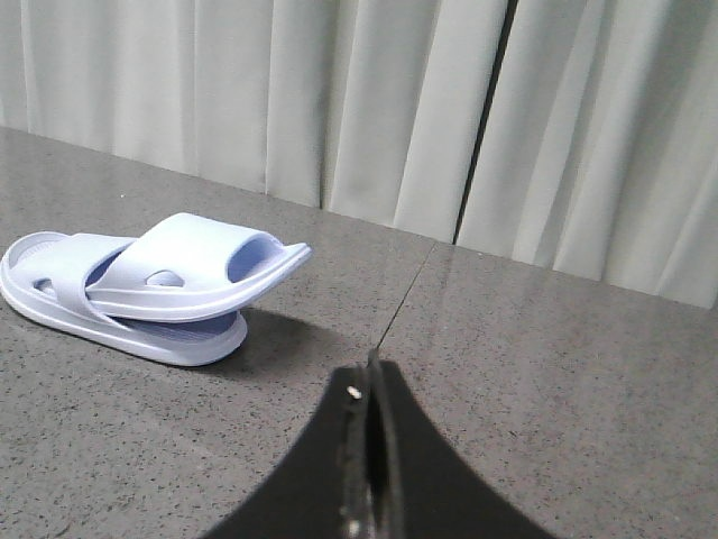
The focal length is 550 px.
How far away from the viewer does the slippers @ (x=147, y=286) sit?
40.6 cm.

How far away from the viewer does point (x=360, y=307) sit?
56.0 cm.

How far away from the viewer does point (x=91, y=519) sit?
30.3 cm.

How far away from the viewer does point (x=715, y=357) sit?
57.7 cm.

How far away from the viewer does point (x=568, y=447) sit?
41.5 cm.

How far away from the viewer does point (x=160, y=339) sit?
42.4 cm.

